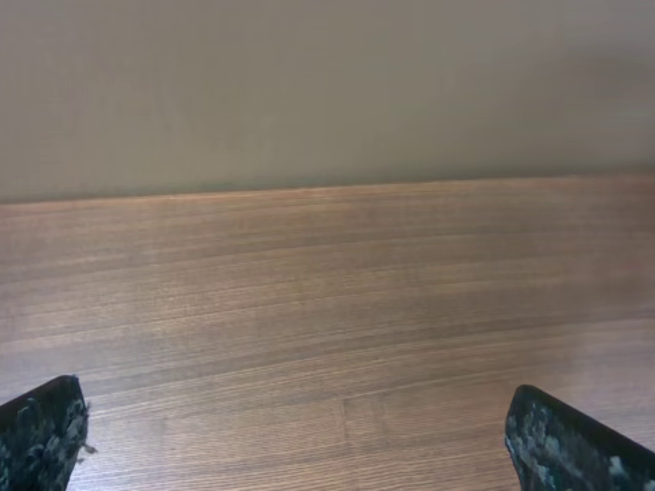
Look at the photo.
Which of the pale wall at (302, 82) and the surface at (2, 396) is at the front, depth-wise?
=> The surface at (2, 396) is nearer the lens.
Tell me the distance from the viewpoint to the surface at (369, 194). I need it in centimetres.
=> It's roughly 59.5 cm from the lens.
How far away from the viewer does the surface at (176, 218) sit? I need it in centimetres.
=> The surface at (176, 218) sits about 53.6 cm away.
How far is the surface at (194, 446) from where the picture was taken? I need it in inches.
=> Approximately 15.0 in.
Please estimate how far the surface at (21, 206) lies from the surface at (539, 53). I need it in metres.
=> ~0.640 m
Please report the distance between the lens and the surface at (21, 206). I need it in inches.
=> Roughly 20.6 in from the viewpoint.
